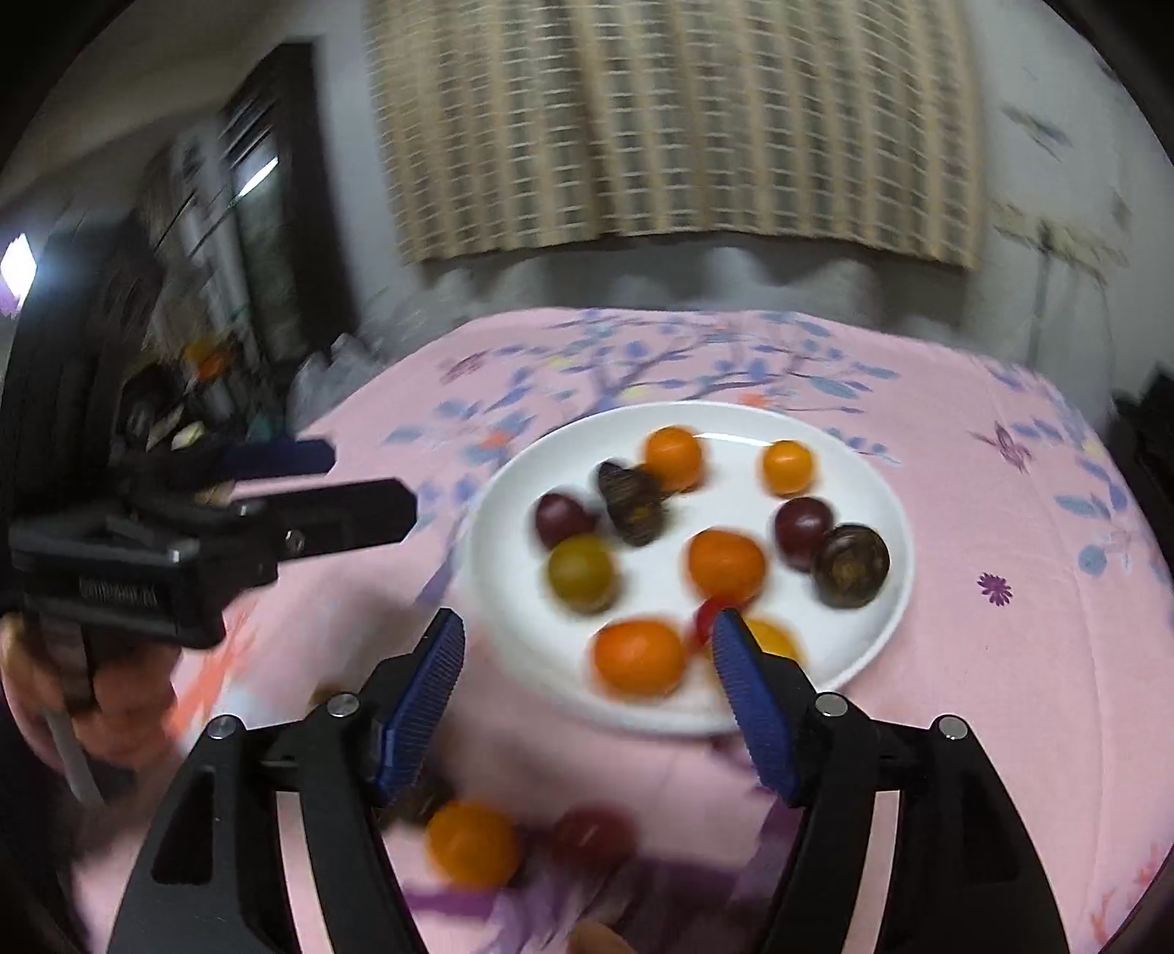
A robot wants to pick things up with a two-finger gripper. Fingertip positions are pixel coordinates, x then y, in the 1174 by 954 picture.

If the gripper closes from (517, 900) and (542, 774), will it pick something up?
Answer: No

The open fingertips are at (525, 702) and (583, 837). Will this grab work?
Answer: No

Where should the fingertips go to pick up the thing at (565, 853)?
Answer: [[548, 888], [634, 793]]

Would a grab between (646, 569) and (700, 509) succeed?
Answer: No

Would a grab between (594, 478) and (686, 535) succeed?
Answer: Yes

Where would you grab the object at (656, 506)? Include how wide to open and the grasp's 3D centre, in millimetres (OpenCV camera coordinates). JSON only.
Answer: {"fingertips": [[587, 492], [674, 532]], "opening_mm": 68, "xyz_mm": [24, 7, 278]}

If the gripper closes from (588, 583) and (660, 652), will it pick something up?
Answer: No

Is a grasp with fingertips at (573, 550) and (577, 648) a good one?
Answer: Yes

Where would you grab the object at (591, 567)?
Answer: [[537, 622], [627, 564]]

